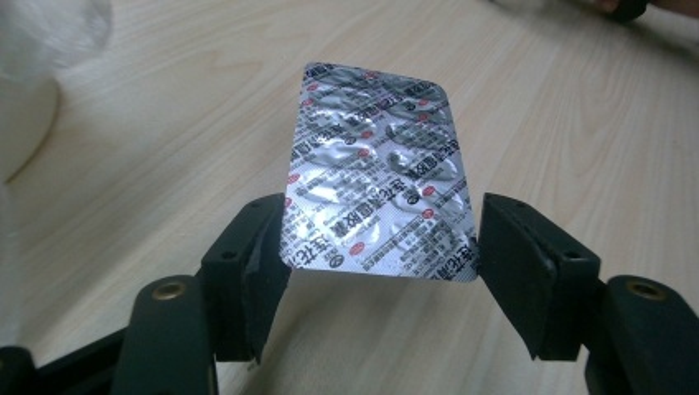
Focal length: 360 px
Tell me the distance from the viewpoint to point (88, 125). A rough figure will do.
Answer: 6 inches
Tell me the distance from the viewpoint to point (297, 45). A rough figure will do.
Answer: 8 inches
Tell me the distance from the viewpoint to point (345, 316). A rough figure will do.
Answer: 5 inches
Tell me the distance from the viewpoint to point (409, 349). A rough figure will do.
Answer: 5 inches
